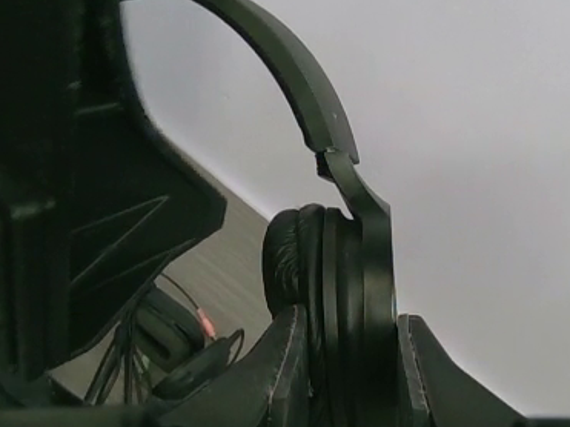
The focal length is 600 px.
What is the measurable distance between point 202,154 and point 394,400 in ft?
2.561

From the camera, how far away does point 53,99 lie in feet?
0.371

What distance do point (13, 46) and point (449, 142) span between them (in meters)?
0.552

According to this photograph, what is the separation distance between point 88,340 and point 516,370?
0.653 meters

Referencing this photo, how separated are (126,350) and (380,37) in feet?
1.306

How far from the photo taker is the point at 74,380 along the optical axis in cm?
60.1

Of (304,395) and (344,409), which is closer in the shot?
(304,395)

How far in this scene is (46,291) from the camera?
5.32 inches

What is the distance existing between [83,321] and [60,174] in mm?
55

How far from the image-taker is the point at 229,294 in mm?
718

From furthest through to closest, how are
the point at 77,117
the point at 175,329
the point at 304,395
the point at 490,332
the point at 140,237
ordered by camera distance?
the point at 490,332, the point at 175,329, the point at 140,237, the point at 77,117, the point at 304,395

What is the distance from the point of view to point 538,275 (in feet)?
2.053

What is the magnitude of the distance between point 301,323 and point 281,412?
45mm

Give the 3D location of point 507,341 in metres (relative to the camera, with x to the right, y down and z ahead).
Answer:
(0.268, 0.154, 0.690)

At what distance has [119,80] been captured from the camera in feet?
0.412

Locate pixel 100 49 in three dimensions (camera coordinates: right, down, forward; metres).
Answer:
(-0.033, -0.030, 0.117)

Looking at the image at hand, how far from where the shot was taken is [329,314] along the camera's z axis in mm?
138

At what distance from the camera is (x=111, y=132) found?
0.140 meters

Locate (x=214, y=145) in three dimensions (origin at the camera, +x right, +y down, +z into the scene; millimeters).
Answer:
(-91, -90, 826)

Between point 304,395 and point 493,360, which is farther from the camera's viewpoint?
point 493,360

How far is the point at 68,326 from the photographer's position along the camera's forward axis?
0.146 metres

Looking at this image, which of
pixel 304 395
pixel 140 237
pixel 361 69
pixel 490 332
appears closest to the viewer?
pixel 304 395

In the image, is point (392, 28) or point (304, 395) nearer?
point (304, 395)
